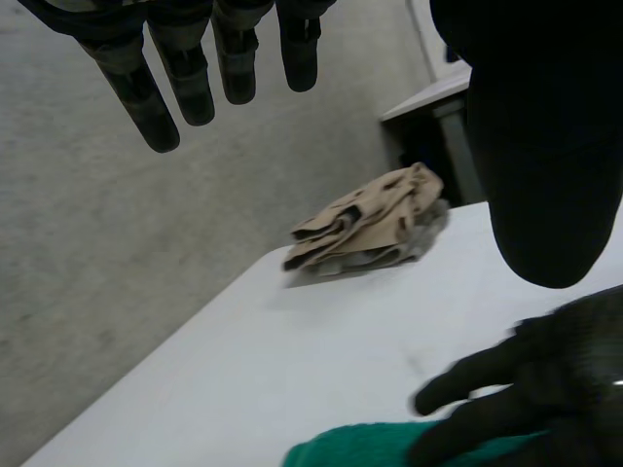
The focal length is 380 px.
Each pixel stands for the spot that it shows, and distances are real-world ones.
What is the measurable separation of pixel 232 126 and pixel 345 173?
51.7cm

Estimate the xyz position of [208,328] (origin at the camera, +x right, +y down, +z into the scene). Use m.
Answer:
(-0.184, 0.163, 0.679)

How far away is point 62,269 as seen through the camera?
0.595 meters

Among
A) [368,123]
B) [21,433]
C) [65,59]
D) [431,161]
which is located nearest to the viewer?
[21,433]

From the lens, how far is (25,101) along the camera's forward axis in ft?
1.943

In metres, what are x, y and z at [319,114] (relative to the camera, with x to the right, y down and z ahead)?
(0.025, -0.413, 1.286)

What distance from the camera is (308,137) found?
1208 mm

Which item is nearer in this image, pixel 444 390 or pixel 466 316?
pixel 444 390

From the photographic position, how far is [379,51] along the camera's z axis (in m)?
1.813

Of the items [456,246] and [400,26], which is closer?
[456,246]

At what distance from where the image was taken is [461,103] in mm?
1580

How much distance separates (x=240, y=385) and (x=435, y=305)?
0.254 m

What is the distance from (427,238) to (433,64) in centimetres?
222.3

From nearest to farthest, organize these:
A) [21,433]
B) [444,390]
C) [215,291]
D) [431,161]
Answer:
[444,390] < [21,433] < [215,291] < [431,161]

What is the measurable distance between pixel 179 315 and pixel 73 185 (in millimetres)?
299

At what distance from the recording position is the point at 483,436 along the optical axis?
17.5cm

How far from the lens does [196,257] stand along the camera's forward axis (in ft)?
2.615

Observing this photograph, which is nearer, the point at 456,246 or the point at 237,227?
the point at 456,246

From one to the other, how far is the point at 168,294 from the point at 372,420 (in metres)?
0.521

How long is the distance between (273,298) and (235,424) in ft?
0.944

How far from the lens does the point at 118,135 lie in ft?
2.314

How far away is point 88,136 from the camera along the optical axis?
659 mm

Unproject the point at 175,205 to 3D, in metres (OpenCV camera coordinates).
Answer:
(-0.279, -0.064, 0.779)
